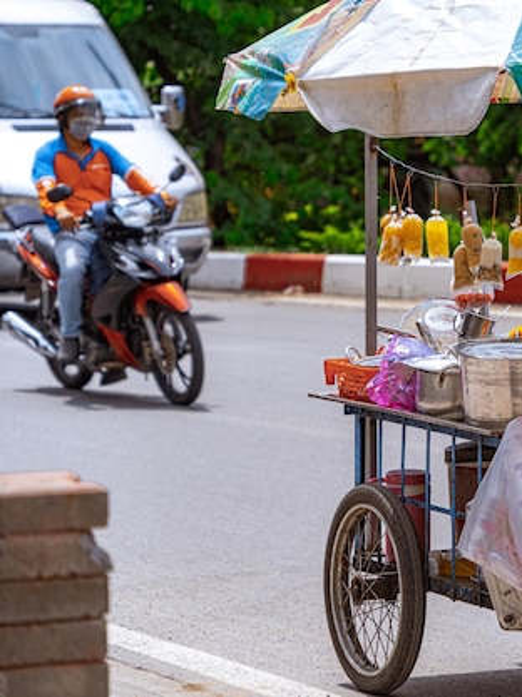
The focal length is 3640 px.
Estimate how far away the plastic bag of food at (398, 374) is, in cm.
1087.6
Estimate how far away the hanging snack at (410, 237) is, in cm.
1135.3
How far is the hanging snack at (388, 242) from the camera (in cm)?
1140.5
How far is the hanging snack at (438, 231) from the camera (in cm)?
1144.1
